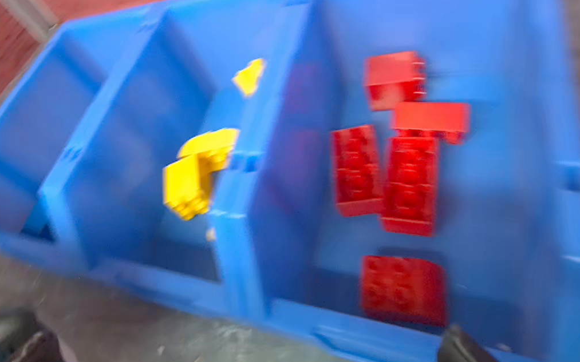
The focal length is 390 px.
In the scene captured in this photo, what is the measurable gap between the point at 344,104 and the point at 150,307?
0.775 feet

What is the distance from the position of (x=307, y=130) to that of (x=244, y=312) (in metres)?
0.120

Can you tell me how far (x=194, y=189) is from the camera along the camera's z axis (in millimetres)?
326

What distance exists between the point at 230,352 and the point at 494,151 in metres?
0.232

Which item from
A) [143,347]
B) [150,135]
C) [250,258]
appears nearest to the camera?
[250,258]

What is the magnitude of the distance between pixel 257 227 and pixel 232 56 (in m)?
0.218

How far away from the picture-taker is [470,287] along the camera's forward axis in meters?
0.261

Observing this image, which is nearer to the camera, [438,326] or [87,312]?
[438,326]

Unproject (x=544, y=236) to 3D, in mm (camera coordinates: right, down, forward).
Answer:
(111, 21, 191)

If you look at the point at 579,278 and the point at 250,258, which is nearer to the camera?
the point at 579,278

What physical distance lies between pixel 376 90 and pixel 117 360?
0.293 metres

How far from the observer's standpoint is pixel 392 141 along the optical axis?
298 mm

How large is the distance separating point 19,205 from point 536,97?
433mm

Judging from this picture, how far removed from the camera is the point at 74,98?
1.361 ft

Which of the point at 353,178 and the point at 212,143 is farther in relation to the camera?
the point at 212,143

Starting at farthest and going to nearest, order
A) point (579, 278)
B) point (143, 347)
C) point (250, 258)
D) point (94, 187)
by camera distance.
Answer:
point (143, 347) → point (94, 187) → point (250, 258) → point (579, 278)

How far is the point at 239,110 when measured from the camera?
39.9 centimetres

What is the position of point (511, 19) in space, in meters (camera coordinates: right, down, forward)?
(0.155, -0.109, 0.285)

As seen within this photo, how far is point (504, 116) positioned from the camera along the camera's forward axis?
1.005 ft

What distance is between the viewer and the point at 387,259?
0.262 m

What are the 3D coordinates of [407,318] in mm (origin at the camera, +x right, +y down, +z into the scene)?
(69, 76, 255)

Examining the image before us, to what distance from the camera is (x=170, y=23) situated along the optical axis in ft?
1.152

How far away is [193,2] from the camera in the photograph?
1.096ft
